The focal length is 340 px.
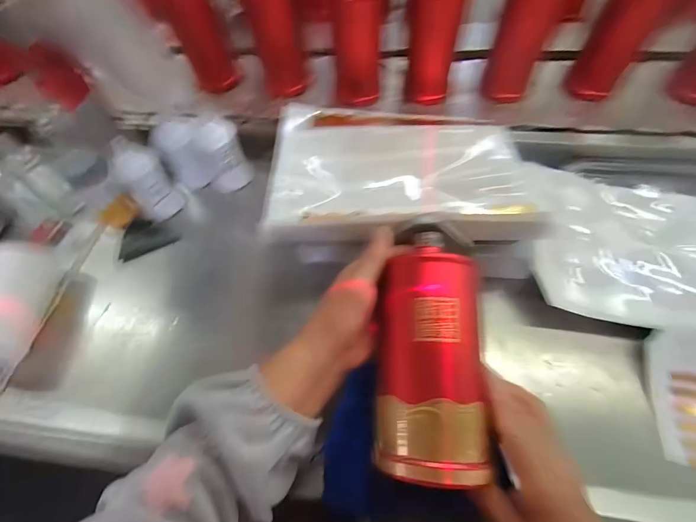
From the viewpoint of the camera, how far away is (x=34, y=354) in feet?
1.372

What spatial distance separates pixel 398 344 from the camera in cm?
27.6

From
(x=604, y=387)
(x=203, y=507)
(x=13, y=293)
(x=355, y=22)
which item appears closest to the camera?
(x=203, y=507)

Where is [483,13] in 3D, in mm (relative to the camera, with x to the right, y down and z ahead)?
(196, -358, 488)

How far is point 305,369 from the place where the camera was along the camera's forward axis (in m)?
0.255

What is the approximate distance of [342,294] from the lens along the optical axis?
270 mm

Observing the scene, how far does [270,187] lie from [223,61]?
0.326 metres

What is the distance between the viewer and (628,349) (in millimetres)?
359

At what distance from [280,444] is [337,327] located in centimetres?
9.1

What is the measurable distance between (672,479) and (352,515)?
0.999 feet

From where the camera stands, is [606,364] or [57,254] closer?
[606,364]

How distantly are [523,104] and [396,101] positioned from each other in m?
0.206

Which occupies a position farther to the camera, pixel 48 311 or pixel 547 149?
pixel 547 149

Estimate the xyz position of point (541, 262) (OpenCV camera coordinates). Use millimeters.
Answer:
(218, 2, 378)

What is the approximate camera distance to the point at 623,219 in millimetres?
445

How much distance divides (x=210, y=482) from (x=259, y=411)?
52mm

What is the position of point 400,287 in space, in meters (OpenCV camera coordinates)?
(0.044, 0.022, 0.282)

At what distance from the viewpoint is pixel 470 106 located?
56.3cm

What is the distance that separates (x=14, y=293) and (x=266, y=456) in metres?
0.410

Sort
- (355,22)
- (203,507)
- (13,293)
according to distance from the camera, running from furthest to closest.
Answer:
(355,22), (13,293), (203,507)

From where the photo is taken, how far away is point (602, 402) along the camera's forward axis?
34.5cm

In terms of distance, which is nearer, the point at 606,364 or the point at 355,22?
the point at 606,364

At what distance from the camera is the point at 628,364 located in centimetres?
35.6
